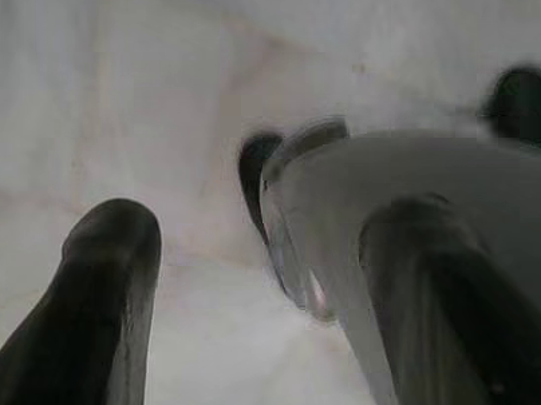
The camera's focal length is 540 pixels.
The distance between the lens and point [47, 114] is 54.7 cm.
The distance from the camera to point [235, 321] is 60.4 cm.
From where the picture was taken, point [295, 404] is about 62.9 cm away.
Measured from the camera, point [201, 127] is 55.7 cm away.
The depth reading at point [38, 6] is 52.4 cm.
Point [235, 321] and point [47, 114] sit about 30.6 cm from each other.
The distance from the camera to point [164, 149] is 56.0 cm.
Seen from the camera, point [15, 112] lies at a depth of 54.5 cm.
